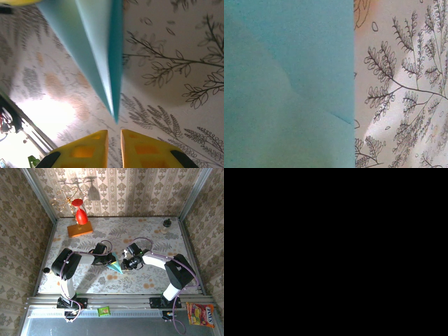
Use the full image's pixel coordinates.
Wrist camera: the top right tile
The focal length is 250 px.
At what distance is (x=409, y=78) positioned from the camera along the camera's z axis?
0.12 m

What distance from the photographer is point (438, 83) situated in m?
0.16

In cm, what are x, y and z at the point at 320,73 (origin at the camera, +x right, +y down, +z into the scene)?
(-0.5, -0.3, 7.4)

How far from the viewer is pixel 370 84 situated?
9.8 cm

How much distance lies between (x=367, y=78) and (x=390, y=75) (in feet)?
0.06

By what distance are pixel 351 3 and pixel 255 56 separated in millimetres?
37

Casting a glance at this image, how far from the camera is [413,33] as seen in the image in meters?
0.12

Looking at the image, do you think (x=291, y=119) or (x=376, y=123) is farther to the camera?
(x=376, y=123)

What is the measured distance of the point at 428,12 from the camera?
0.12 meters

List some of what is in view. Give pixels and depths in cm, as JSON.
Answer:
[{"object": "plane", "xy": [239, 76], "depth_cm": 5.5}, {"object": "table", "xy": [424, 76], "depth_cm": 13.9}]

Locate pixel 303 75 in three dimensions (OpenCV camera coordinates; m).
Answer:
(-0.009, -0.002, 0.069)

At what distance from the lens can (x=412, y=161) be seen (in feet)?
0.52

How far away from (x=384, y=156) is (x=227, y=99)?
0.09 m

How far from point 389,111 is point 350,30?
0.168 ft

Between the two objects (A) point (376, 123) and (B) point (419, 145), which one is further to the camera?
(B) point (419, 145)

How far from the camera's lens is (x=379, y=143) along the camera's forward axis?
0.12 metres

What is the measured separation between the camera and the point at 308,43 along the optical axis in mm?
68

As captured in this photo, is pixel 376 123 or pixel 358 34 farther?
pixel 376 123
